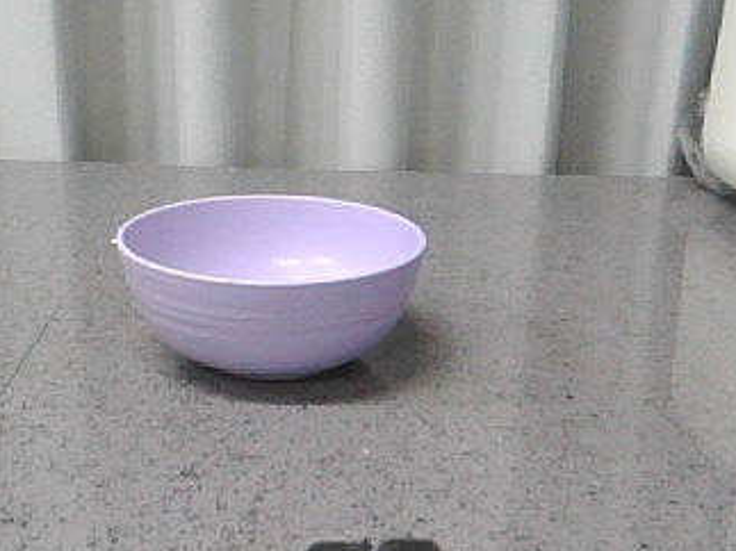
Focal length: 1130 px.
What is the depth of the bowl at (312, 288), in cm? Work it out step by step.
Real size ≈ 11.5 cm
Edge pixels: (133, 288), (413, 288)
Size in pixels = 413 - 133 = 280 px
Depth = focal length * real size / size in pixels = 1130 * 11.5 / 280 = 46.4 cm
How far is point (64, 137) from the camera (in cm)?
86.3
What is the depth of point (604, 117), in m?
0.924
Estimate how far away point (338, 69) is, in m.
0.867
